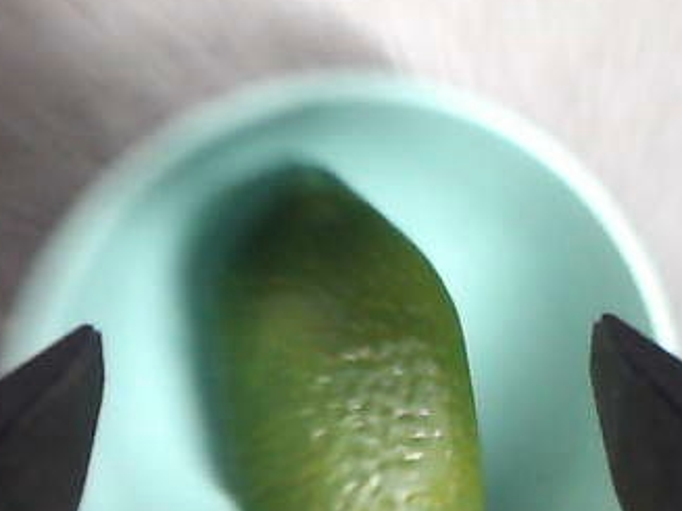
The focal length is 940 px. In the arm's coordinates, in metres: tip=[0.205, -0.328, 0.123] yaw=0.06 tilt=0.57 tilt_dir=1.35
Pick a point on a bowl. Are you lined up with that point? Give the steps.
Bowl: pixel (545, 245)
Where the gripper would land: (307, 333)
Offset right in the image ≈ 0.051 m
Offset up in the image ≈ 0.017 m
Image right, in the arm's axes = (cos(yaw), sin(yaw)) = (cos(0.06), sin(0.06)) = (0.998, 0.060)
Image up, in the arm's axes = (-sin(yaw), cos(yaw)) = (-0.060, 0.998)
Move = offset right × image right + offset up × image up = 0.051 × (0.998, 0.060) + 0.017 × (-0.060, 0.998) = (0.050, 0.020) m
Goal = tip + move = (0.205, -0.328) + (0.050, 0.020) = (0.255, -0.308) m
Length of the move = √(0.050² + 0.020²) = 0.054 m
Lined up (within 0.02 m)? 0.054 ≥ 0.02, so no
